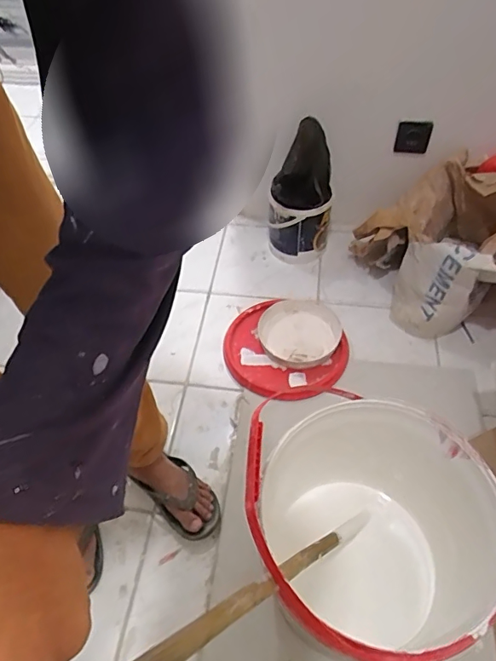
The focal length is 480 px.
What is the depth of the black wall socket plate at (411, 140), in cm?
124.9
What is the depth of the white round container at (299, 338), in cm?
124.6
